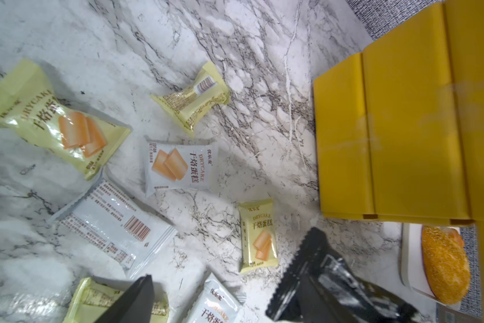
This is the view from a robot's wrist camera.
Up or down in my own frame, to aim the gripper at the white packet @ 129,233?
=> To aim directly at the white packet @ 129,233, the end effector must shift, in its own frame, down.
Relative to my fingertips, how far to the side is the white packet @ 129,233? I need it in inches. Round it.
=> To be in line with the white packet @ 129,233, the fingertips should slide 3 inches to the left.
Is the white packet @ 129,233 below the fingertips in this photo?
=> No.
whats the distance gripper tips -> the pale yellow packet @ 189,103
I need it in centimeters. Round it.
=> The pale yellow packet @ 189,103 lies roughly 16 centimeters from the fingertips.
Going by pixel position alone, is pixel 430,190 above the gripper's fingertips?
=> Yes.
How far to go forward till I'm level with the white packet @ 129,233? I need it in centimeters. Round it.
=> The gripper's remaining advance to be level with the white packet @ 129,233 is 6 centimeters.
